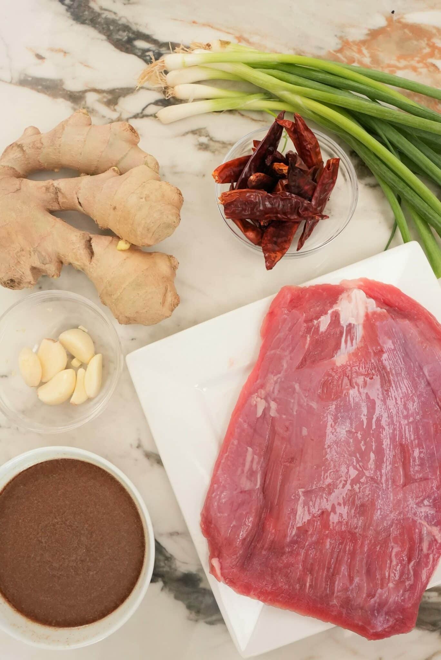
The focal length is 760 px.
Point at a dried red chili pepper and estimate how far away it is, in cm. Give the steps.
Location: (265, 206)
Endpoints: (220, 202), (323, 216)
Size in pixels = √((323 − 220)² + (216 − 202)²) = 104 px
Physical size ≈ 6.6 cm
Depth = focal length × physical size ÷ size in pixels = 760 × 6.6 ÷ 104 = 48.2 cm
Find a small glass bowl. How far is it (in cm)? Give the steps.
Location: (333, 208)
Endpoints: (223, 161), (354, 210)
Size in pixels = √((354 − 223)² + (210 − 161)²) = 140 px
Physical size ≈ 9.5 cm
Depth = focal length × physical size ÷ size in pixels = 760 × 9.5 ÷ 140 = 51.6 cm
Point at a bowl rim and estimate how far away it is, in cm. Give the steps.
Location: (350, 178)
Endpoints: (216, 202), (357, 182)
Size in pixels = √((357 − 216)² + (202 − 182)²) = 142 px
Physical size ≈ 9.7 cm
Depth = focal length × physical size ÷ size in pixels = 760 × 9.7 ÷ 142 = 51.9 cm
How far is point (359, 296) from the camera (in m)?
0.486
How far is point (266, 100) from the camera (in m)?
0.525
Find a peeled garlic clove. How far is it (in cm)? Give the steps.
Location: (51, 358)
Endpoints: (49, 380), (52, 339)
Size in pixels = √((52 − 49)² + (380 − 339)²) = 41 px
Physical size ≈ 2.7 cm
Depth = focal length × physical size ÷ size in pixels = 760 × 2.7 ÷ 41 = 50.0 cm
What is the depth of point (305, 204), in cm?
47.7
